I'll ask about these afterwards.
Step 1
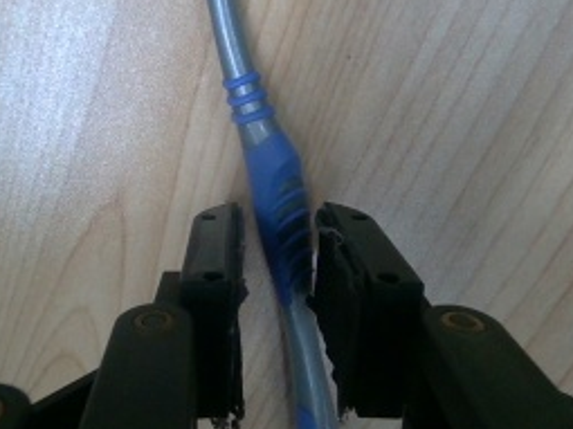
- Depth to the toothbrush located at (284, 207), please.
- That's 88 mm.
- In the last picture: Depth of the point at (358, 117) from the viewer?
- Depth: 109 mm.
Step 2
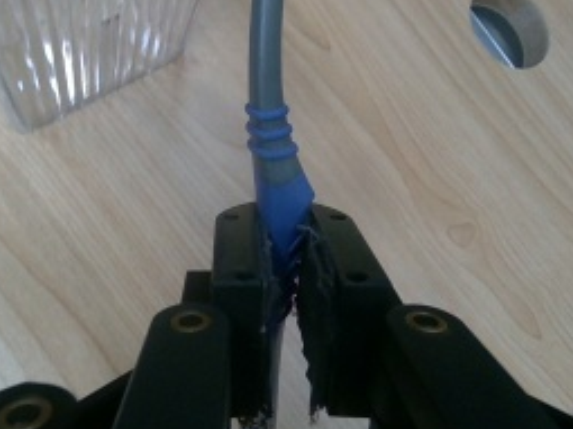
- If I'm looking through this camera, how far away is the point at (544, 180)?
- It's roughly 258 mm from the lens.
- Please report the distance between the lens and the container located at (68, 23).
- It's about 131 mm away.
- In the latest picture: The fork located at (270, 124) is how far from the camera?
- About 94 mm from the camera.
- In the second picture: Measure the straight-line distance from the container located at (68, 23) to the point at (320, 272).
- Straight line: 102 mm.
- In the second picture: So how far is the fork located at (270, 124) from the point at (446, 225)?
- It's about 158 mm.
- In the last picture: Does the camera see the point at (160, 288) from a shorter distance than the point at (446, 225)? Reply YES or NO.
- YES.
